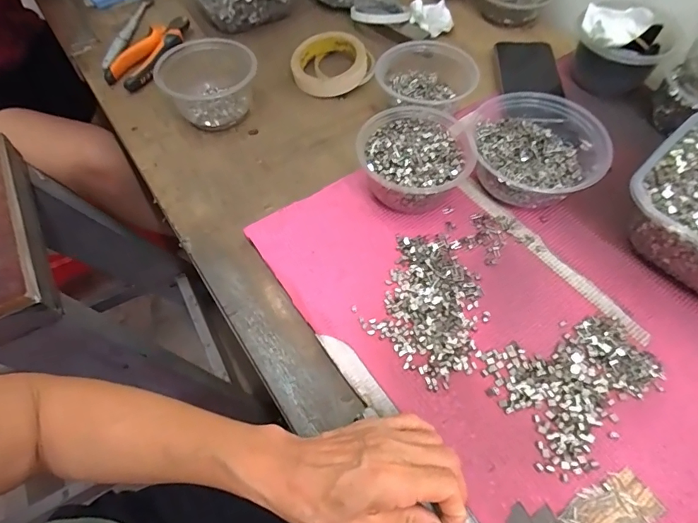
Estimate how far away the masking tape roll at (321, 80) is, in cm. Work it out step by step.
Opposite edges: (290, 64), (368, 64)
Real size ≈ 10.4 cm
Size in the image = 368 − 290 = 78 px
Focal length ≈ 440 px
Distance = focal length × real size ÷ size in the image = 440 × 10.4 ÷ 78 = 58.7 cm
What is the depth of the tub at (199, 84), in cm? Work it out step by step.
Opposite edges: (153, 74), (255, 74)
Real size ≈ 12.6 cm
Size in the image = 255 − 153 = 102 px
Distance = focal length × real size ÷ size in the image = 440 × 12.6 ÷ 102 = 54.4 cm
